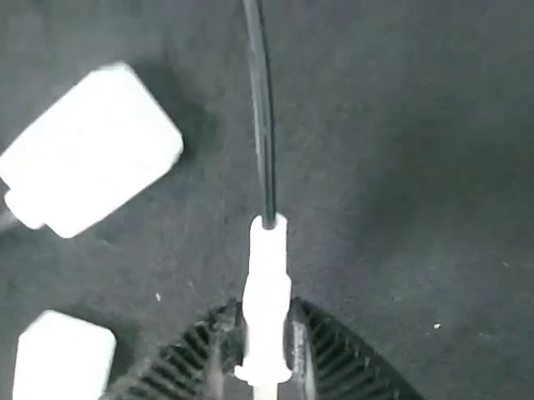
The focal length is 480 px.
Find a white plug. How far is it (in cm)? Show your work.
Location: (264, 289)
Edges: (242, 309), (288, 309)
Apparent span = 288 − 242 = 46 px
Real span ≈ 1.2 cm
Distance = focal length × real span / apparent span = 480 × 1.2 / 46 = 12.5 cm
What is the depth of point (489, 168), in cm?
15.4
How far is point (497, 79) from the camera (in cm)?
14.1
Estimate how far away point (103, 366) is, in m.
0.195
